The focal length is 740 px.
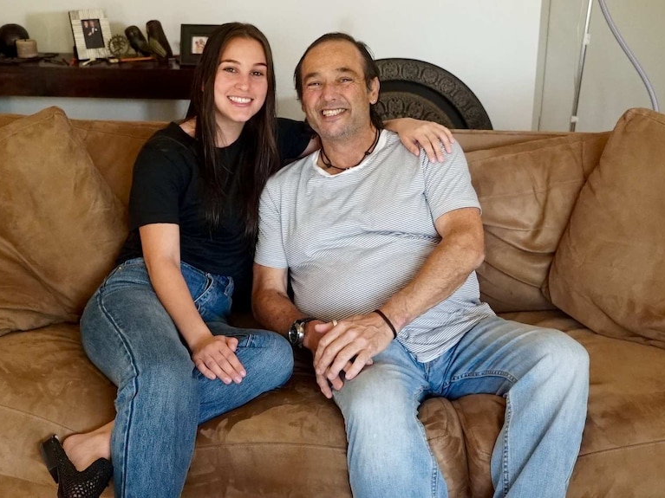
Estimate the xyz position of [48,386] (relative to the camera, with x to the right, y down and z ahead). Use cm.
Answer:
(-59, 29, 152)

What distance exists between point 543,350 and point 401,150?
1.98 feet

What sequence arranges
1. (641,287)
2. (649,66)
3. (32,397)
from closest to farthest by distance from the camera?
1. (32,397)
2. (641,287)
3. (649,66)

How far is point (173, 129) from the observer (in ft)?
5.93

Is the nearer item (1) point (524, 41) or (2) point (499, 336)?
(2) point (499, 336)

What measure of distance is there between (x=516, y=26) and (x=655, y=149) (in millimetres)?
1742

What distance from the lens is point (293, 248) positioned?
5.93 ft

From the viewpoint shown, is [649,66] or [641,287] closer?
[641,287]

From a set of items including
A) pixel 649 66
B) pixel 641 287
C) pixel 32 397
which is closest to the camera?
pixel 32 397

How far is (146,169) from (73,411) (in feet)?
1.84

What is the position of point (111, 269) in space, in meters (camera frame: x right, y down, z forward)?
(-0.55, 0.05, 1.84)

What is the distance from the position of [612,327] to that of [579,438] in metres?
0.48

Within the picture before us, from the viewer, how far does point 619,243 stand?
5.90 ft

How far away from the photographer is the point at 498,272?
1.97 meters

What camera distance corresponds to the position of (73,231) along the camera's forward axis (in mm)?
1795

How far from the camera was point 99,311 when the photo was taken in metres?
1.61

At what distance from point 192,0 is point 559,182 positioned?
2.03m

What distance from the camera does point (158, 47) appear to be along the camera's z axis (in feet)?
10.3

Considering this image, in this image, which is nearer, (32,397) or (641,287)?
(32,397)

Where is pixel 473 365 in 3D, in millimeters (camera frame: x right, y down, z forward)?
(309, 256, 1614)

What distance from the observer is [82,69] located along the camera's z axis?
299 cm

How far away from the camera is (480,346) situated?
64.1 inches

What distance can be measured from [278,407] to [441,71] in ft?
6.55
